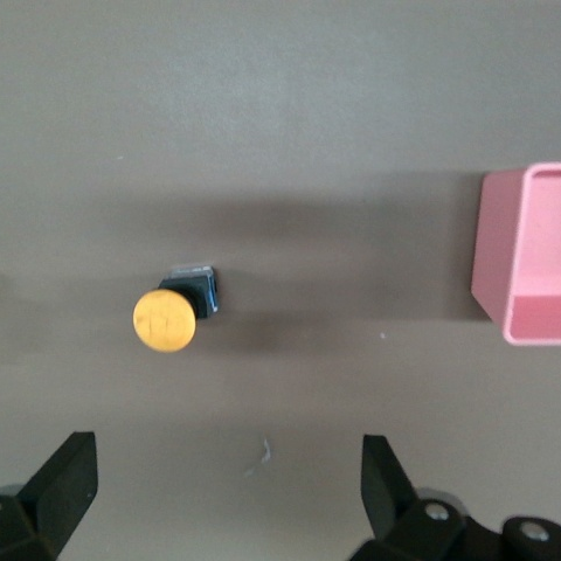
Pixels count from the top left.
Choose false or true: in the wrist camera view, the gripper is to the left of the yellow cap at x=163, y=312.
A: true B: false
Answer: B
With col = int(2 * x / width), which index would the pink box at x=555, y=236 get, column 1 or column 0?
A: column 1 B: column 0
Answer: A
